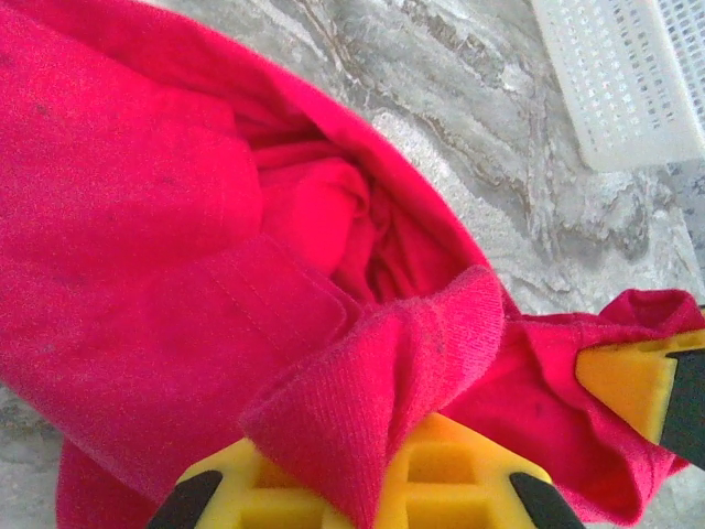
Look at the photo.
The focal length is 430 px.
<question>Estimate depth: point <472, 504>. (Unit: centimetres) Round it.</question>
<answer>Around 6 centimetres.</answer>
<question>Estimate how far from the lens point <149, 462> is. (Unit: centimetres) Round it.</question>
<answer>13 centimetres or so.</answer>
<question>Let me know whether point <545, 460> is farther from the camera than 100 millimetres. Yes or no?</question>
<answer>Yes.</answer>
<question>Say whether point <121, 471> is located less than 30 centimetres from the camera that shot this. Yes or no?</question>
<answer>Yes.</answer>
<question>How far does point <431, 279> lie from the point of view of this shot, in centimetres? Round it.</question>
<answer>About 21 centimetres.</answer>
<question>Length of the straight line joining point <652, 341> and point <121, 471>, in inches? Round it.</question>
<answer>About 8 inches.</answer>
